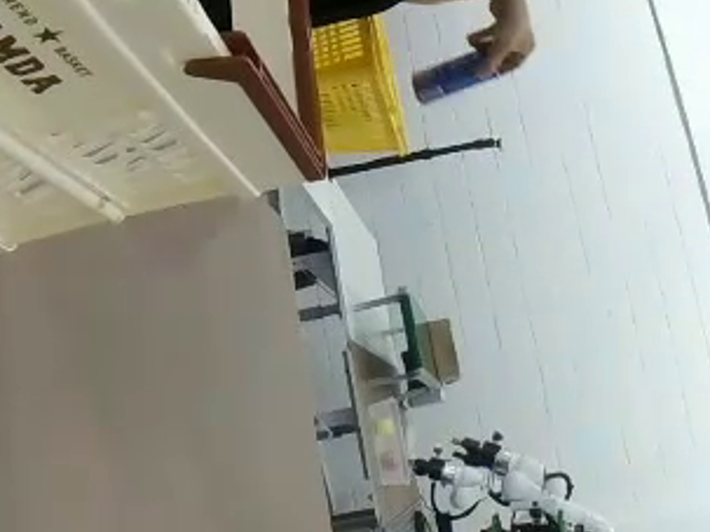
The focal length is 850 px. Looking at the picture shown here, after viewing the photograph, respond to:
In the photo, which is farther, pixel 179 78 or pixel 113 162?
pixel 113 162

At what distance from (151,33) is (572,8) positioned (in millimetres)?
5053

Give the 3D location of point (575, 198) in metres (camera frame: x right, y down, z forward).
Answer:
(1.231, -0.392, 4.667)

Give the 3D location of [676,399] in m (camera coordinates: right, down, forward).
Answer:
(1.719, 0.711, 4.300)

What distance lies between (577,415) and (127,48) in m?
4.411

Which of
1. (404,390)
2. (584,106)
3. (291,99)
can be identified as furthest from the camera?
(584,106)

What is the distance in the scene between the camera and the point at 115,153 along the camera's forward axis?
0.376 m

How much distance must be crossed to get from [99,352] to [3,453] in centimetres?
15.7

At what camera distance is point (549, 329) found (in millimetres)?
4552

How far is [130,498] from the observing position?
23.22 inches

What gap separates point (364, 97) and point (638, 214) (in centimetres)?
360.4

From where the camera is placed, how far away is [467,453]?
277.7 centimetres

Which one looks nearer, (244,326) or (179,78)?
(179,78)

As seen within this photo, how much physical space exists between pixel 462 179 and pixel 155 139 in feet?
14.945

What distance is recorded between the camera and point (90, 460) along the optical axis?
544mm

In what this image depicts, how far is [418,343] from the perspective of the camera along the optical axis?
117.73 inches

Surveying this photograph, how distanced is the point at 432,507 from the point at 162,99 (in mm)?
3093

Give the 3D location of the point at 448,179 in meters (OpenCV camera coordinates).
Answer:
(0.533, -0.502, 4.865)

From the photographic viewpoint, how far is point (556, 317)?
4.555 meters

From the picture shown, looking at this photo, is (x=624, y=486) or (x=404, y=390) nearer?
(x=404, y=390)

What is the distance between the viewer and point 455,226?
15.743 feet

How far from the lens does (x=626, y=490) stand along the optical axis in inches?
168.01

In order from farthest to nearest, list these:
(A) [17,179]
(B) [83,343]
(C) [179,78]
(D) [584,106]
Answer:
1. (D) [584,106]
2. (B) [83,343]
3. (A) [17,179]
4. (C) [179,78]
